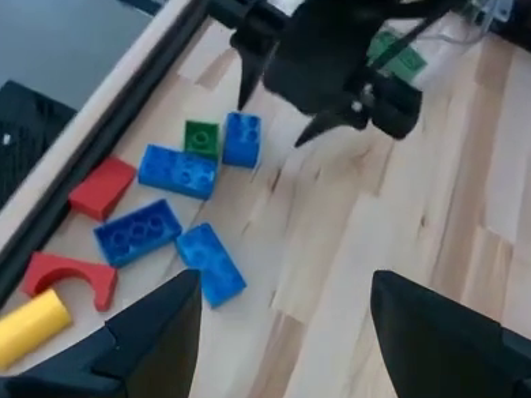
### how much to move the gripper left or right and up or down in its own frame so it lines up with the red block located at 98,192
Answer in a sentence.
The gripper should go 13.2 cm to the left and 5.5 cm down.

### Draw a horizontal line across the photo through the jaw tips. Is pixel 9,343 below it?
Yep.

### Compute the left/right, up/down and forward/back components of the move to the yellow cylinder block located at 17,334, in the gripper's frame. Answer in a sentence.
Move 16.9 cm to the left, 12.9 cm down and 15.7 cm forward.

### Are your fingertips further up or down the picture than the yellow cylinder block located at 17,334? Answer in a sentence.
The fingertips are further up in the picture.

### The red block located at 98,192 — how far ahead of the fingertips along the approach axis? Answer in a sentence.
Measured along the approach axis, the fingertips are short of the red block located at 98,192 by 24.7 cm.

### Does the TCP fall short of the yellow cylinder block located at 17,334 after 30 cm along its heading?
Nope

